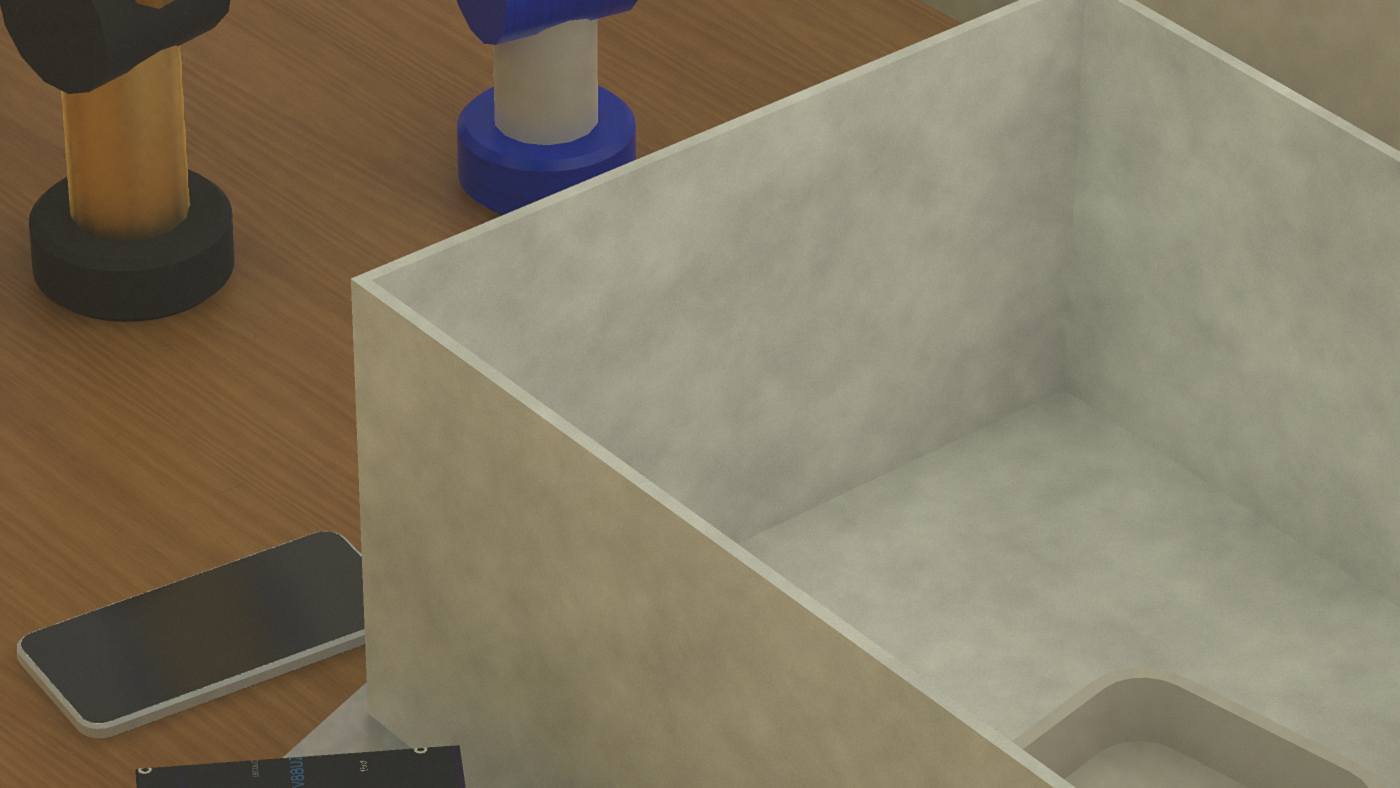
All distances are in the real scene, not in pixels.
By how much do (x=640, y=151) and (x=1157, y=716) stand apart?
53.9 cm

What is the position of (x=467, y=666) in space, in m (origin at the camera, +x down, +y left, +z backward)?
(0.112, 0.095, -2.144)

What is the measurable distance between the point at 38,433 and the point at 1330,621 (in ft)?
1.957

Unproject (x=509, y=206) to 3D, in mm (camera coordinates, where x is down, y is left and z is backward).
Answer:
(-91, 93, -2551)

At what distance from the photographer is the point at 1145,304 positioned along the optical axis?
2.357 m

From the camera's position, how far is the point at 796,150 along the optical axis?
7.333 feet

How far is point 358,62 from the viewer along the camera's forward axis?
2.682 metres

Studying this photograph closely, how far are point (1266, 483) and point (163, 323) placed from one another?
53.2 cm

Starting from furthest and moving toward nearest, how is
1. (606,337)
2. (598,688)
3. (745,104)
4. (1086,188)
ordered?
(745,104), (1086,188), (606,337), (598,688)

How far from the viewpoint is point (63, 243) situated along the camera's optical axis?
8.114 ft

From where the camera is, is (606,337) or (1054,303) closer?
(606,337)

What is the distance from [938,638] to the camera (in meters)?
2.270

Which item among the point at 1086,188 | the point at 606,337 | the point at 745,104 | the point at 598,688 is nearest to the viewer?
the point at 598,688

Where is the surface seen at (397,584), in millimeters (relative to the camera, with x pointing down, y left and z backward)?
(79, 125, -2167)

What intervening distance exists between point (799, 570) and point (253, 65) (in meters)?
0.520

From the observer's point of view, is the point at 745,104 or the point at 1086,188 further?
the point at 745,104

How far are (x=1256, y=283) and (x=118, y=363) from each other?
54.2 cm

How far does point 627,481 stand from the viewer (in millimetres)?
1991

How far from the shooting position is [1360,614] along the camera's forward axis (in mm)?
2286

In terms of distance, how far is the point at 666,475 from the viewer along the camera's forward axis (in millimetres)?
2276

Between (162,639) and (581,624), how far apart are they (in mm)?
275

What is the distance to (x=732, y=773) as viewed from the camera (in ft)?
6.584
